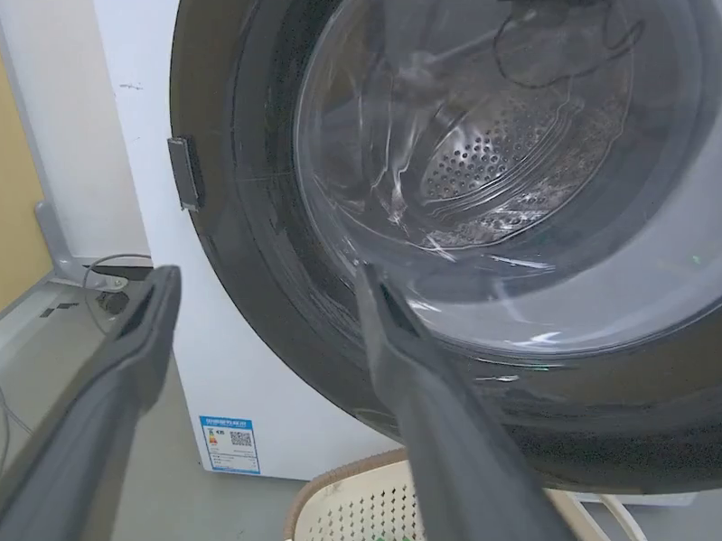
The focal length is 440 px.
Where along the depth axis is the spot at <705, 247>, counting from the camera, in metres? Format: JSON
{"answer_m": 0.432}
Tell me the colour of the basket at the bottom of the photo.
The basket is cream or beige.
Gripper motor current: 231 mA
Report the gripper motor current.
The gripper motor current is 231 mA.
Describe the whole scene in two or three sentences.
A front-loading washing machine with a round, see-through door fills most of the view, and its perforated metal drum shows through it. Two dark gripper fingers reach in from the bottom of the frame, and part of a light basket with small holes sits on the grey floor below. Some cables lie on the floor at the left.
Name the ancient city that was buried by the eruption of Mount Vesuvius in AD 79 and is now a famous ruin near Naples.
Pompeii
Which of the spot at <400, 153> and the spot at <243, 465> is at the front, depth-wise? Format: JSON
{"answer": "spot at <400, 153>"}
